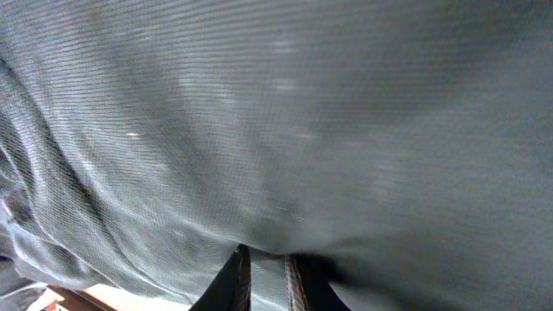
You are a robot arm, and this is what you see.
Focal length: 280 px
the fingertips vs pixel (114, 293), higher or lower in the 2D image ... Higher.
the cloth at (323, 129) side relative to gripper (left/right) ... Right.
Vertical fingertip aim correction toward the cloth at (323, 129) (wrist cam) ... Up.
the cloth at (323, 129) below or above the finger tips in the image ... Above.
